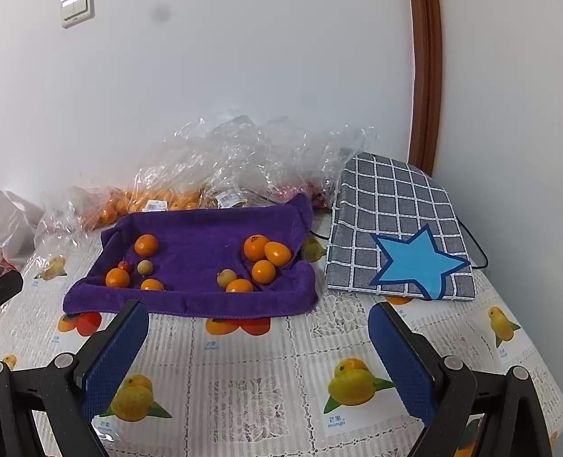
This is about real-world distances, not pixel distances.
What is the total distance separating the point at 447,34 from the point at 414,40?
0.095 meters

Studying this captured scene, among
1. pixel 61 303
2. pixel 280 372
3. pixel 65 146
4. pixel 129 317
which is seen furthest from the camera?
pixel 65 146

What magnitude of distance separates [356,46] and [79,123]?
0.682 m

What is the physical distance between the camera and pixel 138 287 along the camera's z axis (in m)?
0.374

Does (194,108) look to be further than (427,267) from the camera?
Yes

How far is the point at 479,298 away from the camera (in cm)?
34.1

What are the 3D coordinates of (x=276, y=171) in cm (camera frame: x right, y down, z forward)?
(-0.9, -11.3, 54.0)

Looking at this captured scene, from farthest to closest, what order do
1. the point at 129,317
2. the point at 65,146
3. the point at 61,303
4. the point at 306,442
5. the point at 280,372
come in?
1. the point at 65,146
2. the point at 61,303
3. the point at 280,372
4. the point at 306,442
5. the point at 129,317

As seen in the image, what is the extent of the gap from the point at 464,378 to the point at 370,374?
0.246 meters

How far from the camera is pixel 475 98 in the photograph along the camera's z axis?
42.6 cm

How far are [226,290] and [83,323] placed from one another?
229mm

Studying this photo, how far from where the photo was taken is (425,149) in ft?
2.063

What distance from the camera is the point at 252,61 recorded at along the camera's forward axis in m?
0.512

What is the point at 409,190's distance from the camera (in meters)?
0.495

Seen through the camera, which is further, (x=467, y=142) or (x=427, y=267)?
(x=467, y=142)

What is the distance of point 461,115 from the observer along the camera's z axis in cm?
48.5

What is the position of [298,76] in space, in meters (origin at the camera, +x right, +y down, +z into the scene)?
(0.044, -0.335, 0.544)

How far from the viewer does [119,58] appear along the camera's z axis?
1.462 feet

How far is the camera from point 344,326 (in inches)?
12.89

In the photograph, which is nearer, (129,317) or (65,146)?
(129,317)

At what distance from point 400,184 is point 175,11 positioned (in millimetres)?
589

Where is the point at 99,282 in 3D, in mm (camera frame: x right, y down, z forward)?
(-279, 84, 352)

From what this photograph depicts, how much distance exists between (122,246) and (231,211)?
0.705 feet
